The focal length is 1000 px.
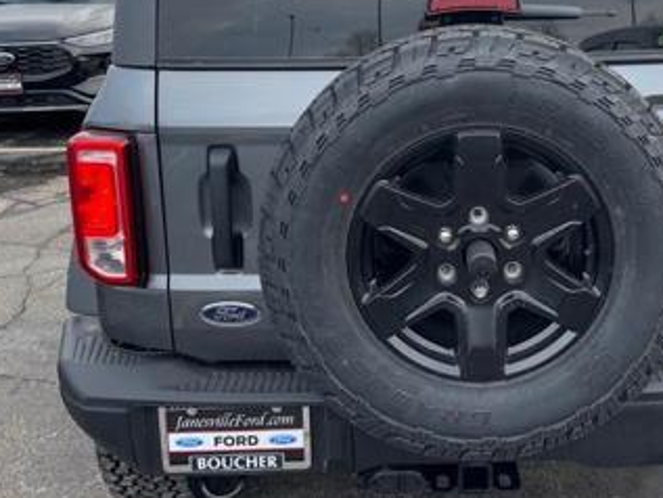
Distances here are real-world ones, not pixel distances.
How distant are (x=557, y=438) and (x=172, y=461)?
92cm

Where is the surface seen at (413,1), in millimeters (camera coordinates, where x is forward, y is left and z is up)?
(2340, -194, 591)

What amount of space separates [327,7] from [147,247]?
0.73m

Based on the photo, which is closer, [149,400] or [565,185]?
[565,185]

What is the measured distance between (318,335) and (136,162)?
66cm

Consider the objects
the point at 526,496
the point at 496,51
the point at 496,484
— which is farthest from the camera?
the point at 526,496

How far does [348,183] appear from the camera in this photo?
204 cm

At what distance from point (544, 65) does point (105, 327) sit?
1.30 meters

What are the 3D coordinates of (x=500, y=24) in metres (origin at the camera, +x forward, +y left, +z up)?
(2.27, -0.39, 0.52)

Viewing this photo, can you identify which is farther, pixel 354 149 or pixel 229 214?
pixel 229 214

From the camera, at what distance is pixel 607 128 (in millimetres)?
1964

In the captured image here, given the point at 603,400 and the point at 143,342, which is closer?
the point at 603,400

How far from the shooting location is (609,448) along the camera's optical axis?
235cm

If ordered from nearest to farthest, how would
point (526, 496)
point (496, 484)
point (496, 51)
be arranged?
point (496, 51) → point (496, 484) → point (526, 496)

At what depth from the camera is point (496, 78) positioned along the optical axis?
197 centimetres

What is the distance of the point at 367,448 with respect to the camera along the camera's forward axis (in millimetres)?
2396

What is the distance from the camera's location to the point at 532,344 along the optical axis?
220 centimetres

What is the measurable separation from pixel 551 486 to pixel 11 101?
6690 mm

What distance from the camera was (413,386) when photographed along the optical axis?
2.12m

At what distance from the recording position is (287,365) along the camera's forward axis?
251 cm

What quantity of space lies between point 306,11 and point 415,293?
74 centimetres

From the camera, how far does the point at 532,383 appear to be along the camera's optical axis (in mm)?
2125

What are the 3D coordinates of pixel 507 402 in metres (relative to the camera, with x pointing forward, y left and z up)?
(2.11, -0.37, -0.32)
